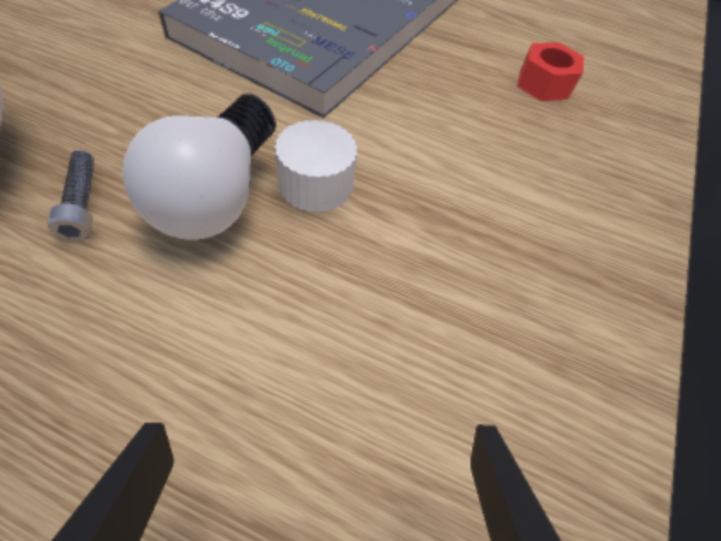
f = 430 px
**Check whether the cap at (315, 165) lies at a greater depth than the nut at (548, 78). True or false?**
False.

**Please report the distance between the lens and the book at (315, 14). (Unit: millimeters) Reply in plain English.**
It's about 331 mm away.

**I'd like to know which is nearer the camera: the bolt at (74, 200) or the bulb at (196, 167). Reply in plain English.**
The bulb, I think.

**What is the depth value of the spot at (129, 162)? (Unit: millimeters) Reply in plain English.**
Roughly 191 mm.

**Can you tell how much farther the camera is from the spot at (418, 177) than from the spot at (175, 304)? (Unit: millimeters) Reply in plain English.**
The spot at (418, 177) is 67 mm farther back.

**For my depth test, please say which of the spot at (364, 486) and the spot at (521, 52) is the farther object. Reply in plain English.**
I think the spot at (521, 52).

